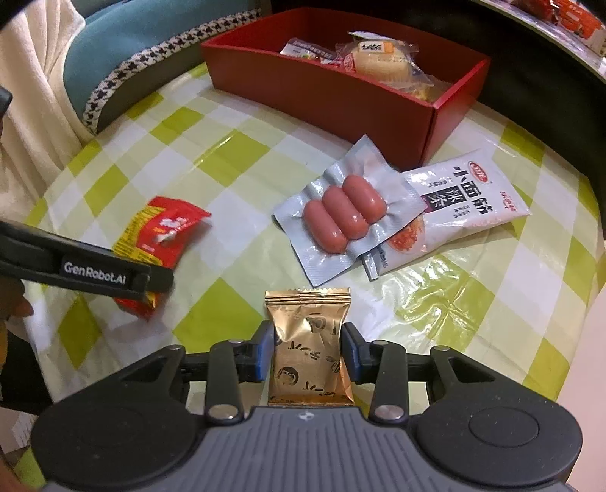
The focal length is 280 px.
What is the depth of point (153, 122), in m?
0.289
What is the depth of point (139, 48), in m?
0.236
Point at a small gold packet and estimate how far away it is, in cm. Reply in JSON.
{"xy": [309, 352], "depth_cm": 13.8}
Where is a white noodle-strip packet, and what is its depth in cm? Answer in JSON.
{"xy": [466, 189], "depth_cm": 17.8}
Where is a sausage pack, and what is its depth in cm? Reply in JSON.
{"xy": [341, 216], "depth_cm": 18.3}
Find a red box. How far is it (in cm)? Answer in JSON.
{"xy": [322, 98], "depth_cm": 21.2}
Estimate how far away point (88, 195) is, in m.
0.254
